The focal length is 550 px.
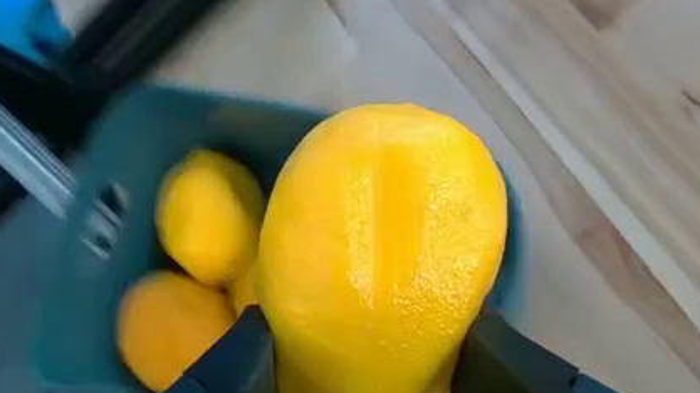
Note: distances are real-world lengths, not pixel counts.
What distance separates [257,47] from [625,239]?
0.229 m

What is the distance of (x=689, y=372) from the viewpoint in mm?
191

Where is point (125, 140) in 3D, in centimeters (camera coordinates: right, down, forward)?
(-10.7, -2.6, 25.5)

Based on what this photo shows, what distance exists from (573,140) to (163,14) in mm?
269

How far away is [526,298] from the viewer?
223mm

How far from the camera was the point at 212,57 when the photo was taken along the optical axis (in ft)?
1.151

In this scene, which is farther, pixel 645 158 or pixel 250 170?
pixel 250 170

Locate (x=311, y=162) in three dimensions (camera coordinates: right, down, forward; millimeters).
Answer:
(-7, -6, 98)

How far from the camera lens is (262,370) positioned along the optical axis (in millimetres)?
75

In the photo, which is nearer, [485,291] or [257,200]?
[485,291]

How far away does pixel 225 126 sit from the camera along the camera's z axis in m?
0.248

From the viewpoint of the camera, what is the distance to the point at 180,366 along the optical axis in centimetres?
23.1

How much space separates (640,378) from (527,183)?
8.7 cm

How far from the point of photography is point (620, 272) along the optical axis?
8.28 inches

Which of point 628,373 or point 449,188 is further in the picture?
point 628,373

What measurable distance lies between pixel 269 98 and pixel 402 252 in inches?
9.64

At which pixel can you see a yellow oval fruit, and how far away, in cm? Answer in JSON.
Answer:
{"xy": [383, 261], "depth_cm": 8.8}

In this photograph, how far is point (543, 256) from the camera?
0.225 meters
